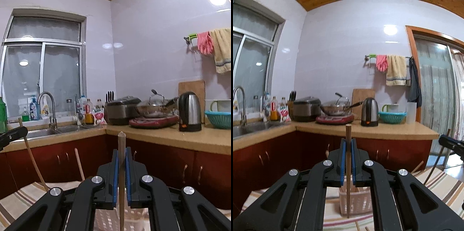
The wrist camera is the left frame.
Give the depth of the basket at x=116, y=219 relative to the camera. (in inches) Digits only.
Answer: 9.8
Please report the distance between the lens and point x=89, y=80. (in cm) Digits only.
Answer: 164.7
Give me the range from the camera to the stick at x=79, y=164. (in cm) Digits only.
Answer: 36.2
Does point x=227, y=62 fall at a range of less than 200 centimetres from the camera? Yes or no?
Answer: yes
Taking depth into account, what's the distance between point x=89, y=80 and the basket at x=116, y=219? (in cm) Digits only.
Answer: 159.6
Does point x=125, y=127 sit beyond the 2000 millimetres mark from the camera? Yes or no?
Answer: no
